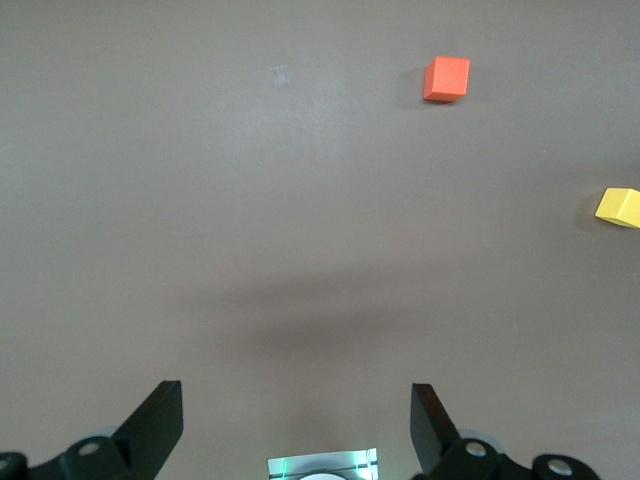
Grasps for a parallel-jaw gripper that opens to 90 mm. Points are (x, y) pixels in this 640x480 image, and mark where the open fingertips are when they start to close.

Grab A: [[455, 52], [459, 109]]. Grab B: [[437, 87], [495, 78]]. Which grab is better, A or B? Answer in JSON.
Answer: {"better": "A", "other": "finger_hits_object"}

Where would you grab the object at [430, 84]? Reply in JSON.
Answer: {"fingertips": [[435, 51], [450, 111]]}

